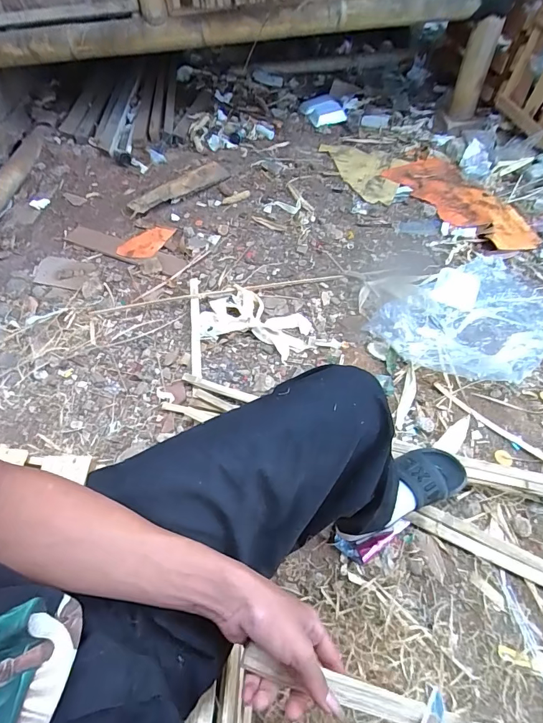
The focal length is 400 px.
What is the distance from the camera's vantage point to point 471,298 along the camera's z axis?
1.16m

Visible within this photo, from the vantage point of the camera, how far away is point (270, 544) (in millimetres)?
419

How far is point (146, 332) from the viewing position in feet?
3.76

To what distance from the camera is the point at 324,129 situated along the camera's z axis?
183.6 cm

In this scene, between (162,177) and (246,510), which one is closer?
(246,510)

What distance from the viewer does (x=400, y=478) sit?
757 mm

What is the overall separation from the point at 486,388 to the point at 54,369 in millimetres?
1122

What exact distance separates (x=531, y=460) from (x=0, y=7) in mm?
2117

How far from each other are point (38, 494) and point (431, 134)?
1.99 metres

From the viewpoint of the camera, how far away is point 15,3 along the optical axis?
135.5 cm

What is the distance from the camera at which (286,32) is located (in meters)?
1.41

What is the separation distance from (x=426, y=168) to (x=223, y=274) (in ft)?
3.22

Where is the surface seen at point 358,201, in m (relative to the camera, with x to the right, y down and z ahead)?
(0.327, -0.602, 1.493)

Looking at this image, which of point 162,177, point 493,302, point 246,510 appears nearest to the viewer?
point 246,510

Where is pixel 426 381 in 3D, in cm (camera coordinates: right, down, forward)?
(39.4, 5.0, 100.6)

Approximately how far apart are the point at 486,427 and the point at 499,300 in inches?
16.87

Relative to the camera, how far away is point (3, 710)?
247mm

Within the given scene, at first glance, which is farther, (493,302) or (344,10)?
(344,10)

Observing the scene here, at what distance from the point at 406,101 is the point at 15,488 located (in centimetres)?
236.9

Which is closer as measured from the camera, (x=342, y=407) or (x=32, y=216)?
(x=342, y=407)

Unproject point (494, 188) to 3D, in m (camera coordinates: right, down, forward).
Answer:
(0.825, -0.641, 1.466)

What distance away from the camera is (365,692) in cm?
37.4

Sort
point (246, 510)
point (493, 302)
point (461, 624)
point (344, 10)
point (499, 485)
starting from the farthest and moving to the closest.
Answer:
point (344, 10), point (493, 302), point (499, 485), point (461, 624), point (246, 510)
